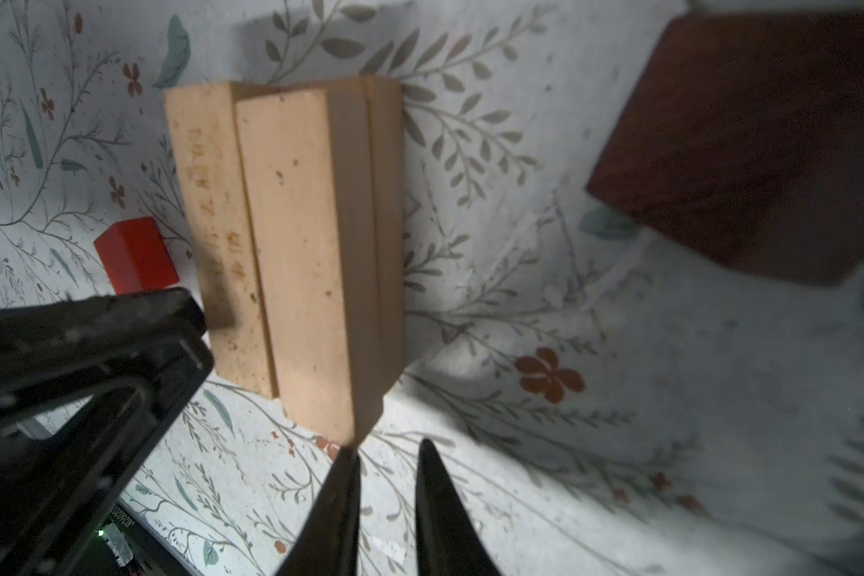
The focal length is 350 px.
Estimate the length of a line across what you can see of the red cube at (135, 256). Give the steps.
Actual size ≈ 2.9 cm
Edges: (105, 270), (163, 245)
Size in pixels = √((163 − 105)² + (270 − 245)²) = 63 px
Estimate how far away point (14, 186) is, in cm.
22.7
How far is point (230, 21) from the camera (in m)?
0.103
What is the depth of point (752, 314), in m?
0.062
